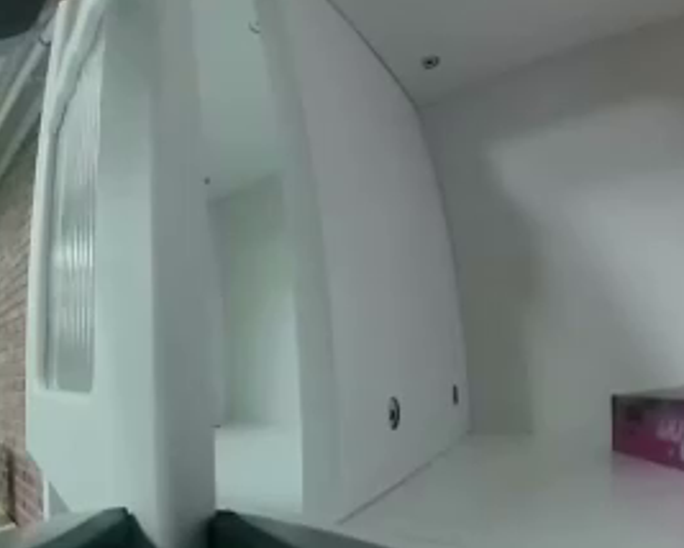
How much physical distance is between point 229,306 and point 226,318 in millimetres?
17

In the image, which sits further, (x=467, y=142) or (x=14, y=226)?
(x=14, y=226)

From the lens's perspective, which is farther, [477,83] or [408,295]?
[477,83]

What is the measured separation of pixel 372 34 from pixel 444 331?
0.748 feet

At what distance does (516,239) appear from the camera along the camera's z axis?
1.144 ft

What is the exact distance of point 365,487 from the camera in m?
0.151

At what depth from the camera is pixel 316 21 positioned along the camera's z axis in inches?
8.61

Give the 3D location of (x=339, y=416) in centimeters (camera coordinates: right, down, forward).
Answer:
(0.1, 4.9, 13.5)

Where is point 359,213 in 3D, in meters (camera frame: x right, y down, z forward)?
(0.009, -0.028, 0.190)

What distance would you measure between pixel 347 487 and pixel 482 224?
11.07 inches

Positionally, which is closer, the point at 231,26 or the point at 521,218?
the point at 231,26

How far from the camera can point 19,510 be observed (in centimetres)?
93.3

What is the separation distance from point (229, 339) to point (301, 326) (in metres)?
0.354

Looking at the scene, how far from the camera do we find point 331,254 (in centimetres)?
15.2

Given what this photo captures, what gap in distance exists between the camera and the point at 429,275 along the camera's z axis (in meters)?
0.281

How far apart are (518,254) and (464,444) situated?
15.8 centimetres

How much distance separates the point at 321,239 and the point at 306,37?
11.9 centimetres

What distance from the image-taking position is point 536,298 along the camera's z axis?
1.094ft

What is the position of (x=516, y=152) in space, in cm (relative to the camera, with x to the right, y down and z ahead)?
(15.5, -10.5, 35.8)

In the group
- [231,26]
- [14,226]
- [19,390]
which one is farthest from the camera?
[14,226]

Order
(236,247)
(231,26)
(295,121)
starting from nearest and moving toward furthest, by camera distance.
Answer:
(295,121) < (231,26) < (236,247)

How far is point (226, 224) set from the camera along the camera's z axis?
1.618 feet

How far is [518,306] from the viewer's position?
339mm
